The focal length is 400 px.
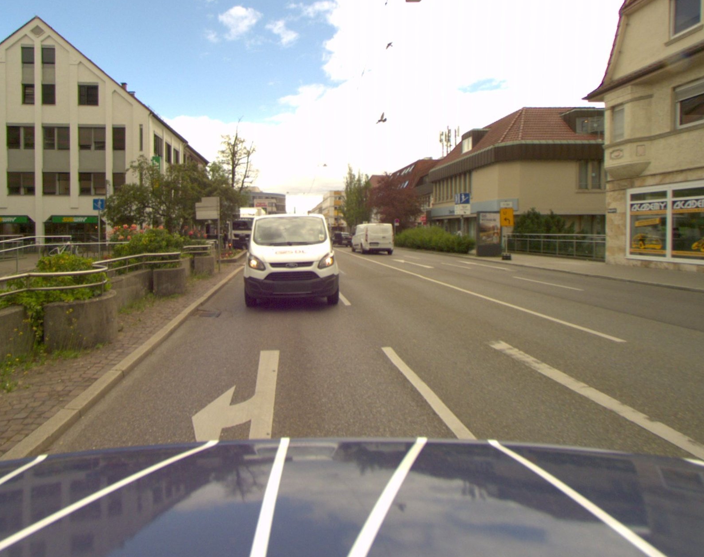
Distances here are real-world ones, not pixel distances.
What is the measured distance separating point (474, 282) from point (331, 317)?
21.8 ft

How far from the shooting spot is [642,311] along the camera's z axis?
9.15 meters

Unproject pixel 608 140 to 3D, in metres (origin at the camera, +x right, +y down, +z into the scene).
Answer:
(10.10, -5.67, 17.82)

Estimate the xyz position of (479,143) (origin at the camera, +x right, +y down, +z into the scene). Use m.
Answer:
(11.36, -12.60, 38.71)

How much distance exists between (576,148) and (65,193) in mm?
37772

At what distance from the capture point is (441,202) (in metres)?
44.3

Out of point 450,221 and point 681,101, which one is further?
point 450,221

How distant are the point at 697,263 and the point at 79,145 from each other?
33839 mm

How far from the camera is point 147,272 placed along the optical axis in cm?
874

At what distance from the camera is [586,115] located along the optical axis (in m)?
33.3

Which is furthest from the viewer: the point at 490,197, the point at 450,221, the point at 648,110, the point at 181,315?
the point at 450,221

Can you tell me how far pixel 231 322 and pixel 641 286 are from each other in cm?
1203

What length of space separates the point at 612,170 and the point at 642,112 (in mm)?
2280

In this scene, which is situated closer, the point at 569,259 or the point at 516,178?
the point at 569,259

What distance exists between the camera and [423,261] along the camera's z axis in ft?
72.9

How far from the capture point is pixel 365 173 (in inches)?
2976

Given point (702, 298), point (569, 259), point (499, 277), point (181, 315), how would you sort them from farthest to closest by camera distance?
point (569, 259) → point (499, 277) → point (702, 298) → point (181, 315)

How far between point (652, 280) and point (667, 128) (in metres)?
5.74

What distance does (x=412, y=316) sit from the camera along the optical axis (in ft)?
27.0

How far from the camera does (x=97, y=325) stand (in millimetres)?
4845

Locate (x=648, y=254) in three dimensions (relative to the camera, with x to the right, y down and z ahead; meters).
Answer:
(10.77, -1.01, 17.15)

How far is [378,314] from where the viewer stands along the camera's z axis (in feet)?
27.4

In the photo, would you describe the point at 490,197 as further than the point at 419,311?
Yes
